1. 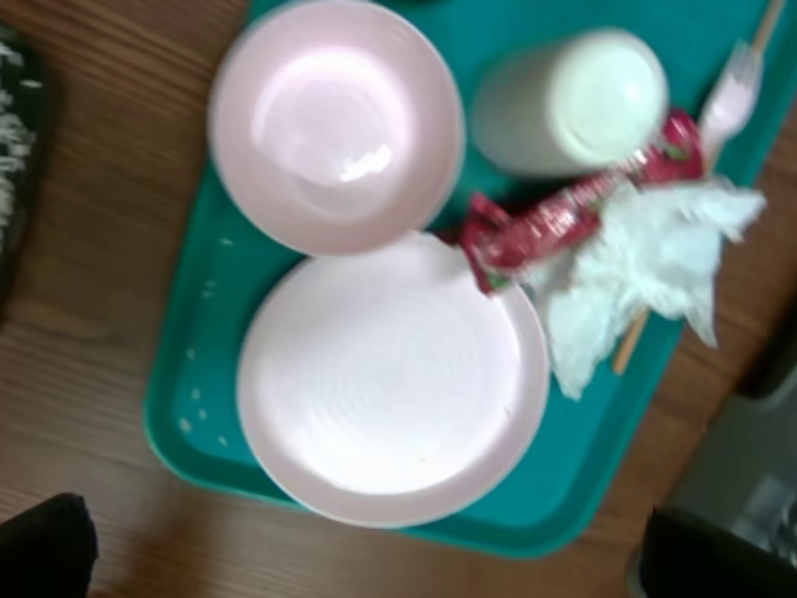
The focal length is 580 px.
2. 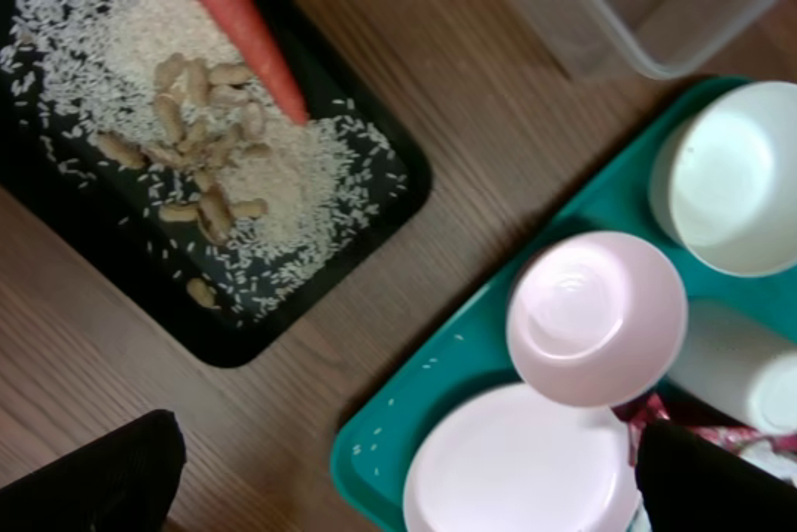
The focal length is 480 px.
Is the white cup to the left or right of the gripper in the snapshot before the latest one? right
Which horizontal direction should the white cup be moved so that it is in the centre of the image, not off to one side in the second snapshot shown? left
